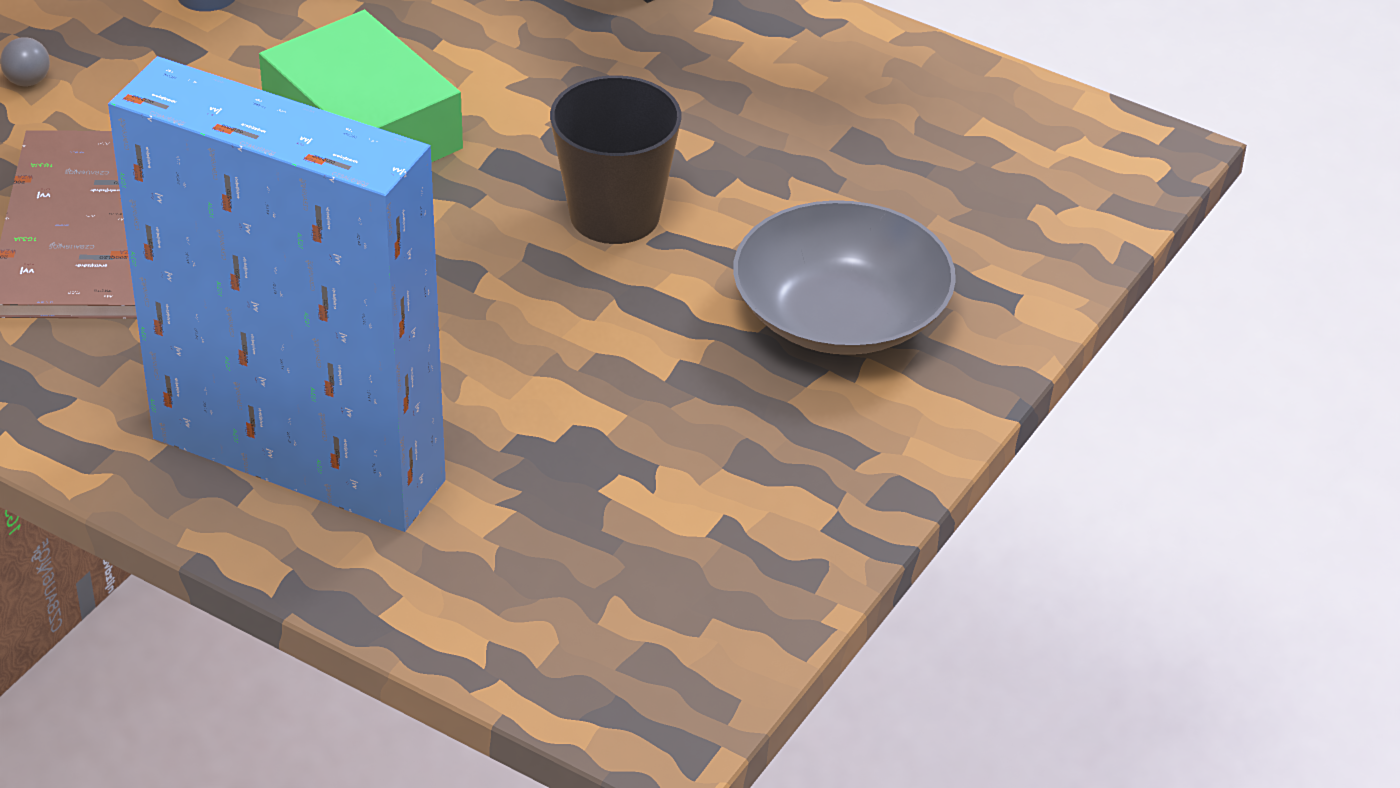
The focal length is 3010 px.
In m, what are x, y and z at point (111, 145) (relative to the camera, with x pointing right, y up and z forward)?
(-0.420, 0.177, 2.151)

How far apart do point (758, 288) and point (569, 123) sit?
182 millimetres

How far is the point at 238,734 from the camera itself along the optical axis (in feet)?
9.516

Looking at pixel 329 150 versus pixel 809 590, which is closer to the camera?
pixel 329 150

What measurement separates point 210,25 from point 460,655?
0.675 m

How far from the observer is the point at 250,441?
1904mm

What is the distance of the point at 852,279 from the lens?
2.076m

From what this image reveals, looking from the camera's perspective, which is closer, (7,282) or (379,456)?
(379,456)

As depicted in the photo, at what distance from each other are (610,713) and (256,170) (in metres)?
0.380

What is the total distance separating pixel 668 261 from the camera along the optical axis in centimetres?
209.2

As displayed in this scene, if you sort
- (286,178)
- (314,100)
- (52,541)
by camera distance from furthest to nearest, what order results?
1. (52,541)
2. (314,100)
3. (286,178)

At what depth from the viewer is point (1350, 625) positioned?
9.983 ft

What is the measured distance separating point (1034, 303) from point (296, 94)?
21.43 inches

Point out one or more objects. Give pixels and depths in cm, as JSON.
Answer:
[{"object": "bowl", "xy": [844, 276], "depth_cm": 207.8}, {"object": "box", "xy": [284, 289], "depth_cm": 179.7}]

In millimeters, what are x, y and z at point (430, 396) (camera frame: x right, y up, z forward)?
(-166, -2, 1860)

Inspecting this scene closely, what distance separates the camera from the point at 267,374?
1854 mm

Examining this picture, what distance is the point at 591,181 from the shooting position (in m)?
2.058

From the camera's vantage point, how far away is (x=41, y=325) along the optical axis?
79.78 inches
